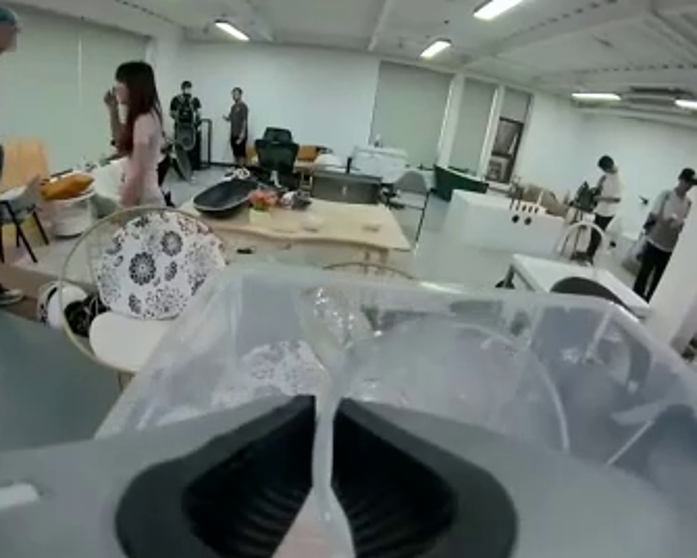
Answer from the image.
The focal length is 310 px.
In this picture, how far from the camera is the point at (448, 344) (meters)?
Approx. 0.29 m.
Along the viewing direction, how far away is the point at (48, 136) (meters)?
Approx. 2.78 m.
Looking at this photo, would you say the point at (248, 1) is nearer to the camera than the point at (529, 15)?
No.
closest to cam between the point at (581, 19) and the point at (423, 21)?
The point at (581, 19).
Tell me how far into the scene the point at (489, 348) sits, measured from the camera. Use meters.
Approx. 0.30 m.
